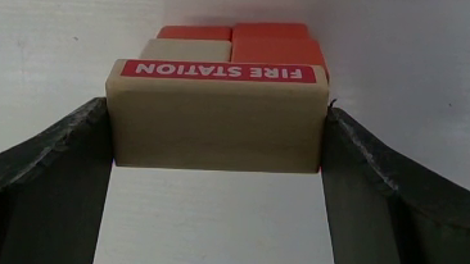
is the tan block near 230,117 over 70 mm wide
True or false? False
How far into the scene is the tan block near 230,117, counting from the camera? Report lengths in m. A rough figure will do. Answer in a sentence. Looking through the camera, the tan block near 230,117 is about 0.14 m away.
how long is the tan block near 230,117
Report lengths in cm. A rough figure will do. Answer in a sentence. The real-world length of the tan block near 230,117 comes to approximately 6 cm.
